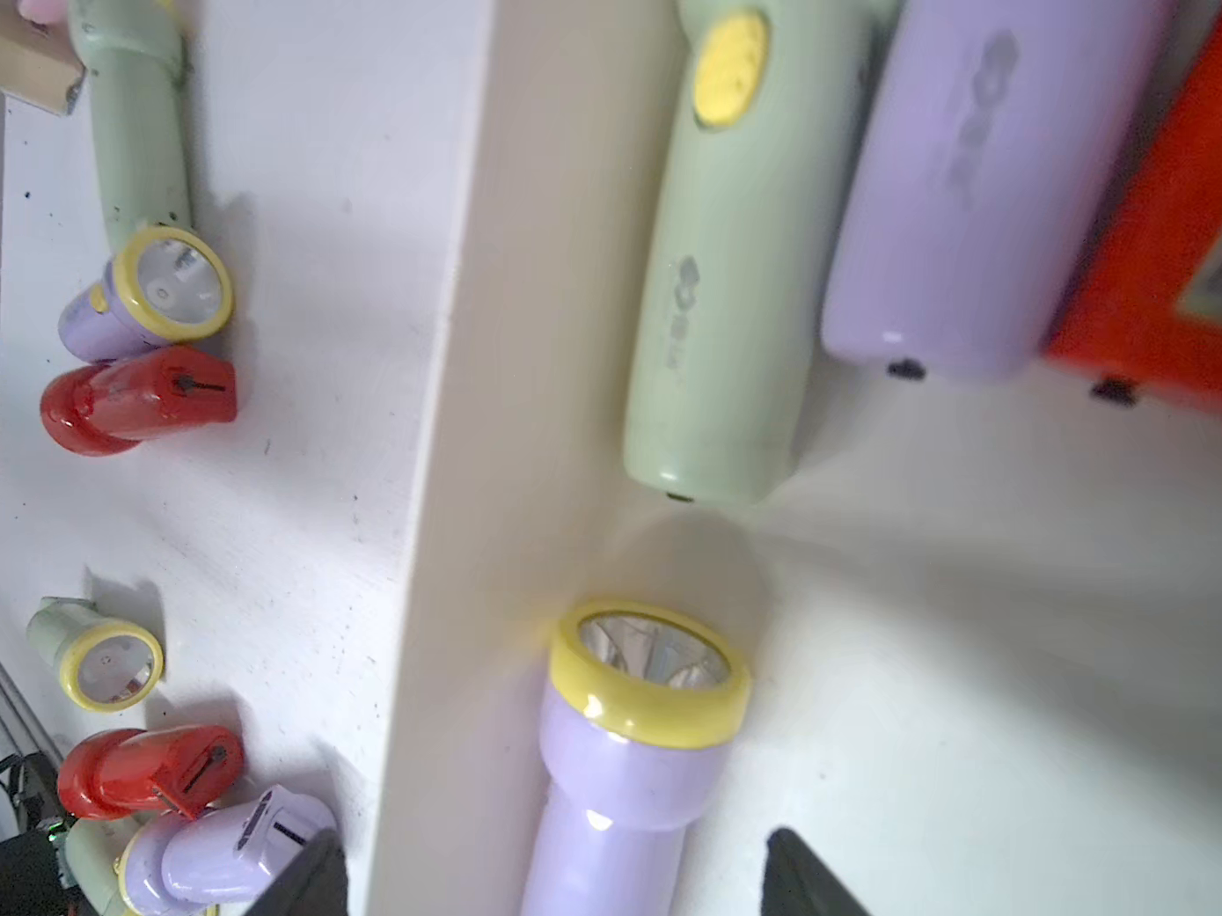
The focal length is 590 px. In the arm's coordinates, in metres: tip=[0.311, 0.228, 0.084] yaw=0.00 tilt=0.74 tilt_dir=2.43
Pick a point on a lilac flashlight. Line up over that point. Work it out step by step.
Lilac flashlight: pixel (592, 824)
Spot straight below the gripper: (649, 786)
Error right in the picture ≈ -0.016 m
Error up in the picture ≈ -0.013 m
Picture right, in the arm's axes = (cos(yaw), sin(yaw)) = (cos(0.00), sin(0.00)) = (1.000, 0.000)
Picture up, in the arm's axes = (-sin(yaw), cos(yaw)) = (0.000, 1.000)
Move = error right · picture right + error up · picture up = -0.016 · (1.000, 0.000) + (-0.013) · (0.000, 1.000) = (-0.016, -0.013) m
Goal = tip + move = (0.311, 0.228) + (-0.016, -0.013) = (0.295, 0.215) m
Length of the move = √((-0.016)² + (-0.013)²) = 0.021 m
Lined up before the move (within 0.02 m)? 0.021 ≥ 0.02, so no
